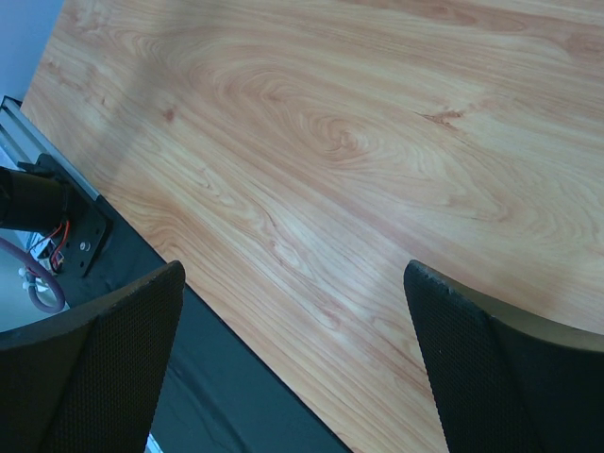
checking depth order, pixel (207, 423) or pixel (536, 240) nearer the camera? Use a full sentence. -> Between pixel (207, 423) and pixel (536, 240), the one closer to the camera is pixel (536, 240).
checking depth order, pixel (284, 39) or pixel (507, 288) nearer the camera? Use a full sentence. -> Between pixel (284, 39) and pixel (507, 288), the one closer to the camera is pixel (507, 288).
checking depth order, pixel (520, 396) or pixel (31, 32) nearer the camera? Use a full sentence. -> Between pixel (520, 396) and pixel (31, 32), the one closer to the camera is pixel (520, 396).
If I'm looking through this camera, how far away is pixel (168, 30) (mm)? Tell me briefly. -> The picture puts pixel (168, 30) at a depth of 385 millimeters.
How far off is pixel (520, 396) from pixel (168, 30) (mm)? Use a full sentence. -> Measured in 3D, the distance from pixel (168, 30) to pixel (520, 396) is 434 millimeters.
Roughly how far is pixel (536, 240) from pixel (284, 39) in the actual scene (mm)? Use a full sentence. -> A string stretched from pixel (536, 240) to pixel (284, 39) would measure 236 millimeters.
